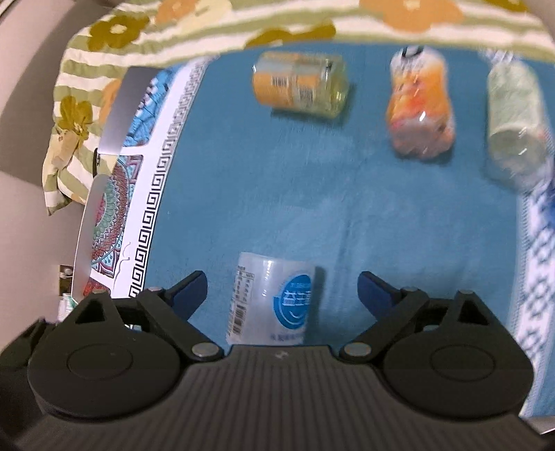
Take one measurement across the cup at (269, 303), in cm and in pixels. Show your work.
Actual size ≈ 5.6 cm
Opposite edges: (232, 297), (309, 310)
Size in pixels = √((309 − 232)² + (310 − 297)²) = 78 px
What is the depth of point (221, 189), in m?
0.274
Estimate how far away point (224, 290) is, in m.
0.245
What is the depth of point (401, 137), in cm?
18.7
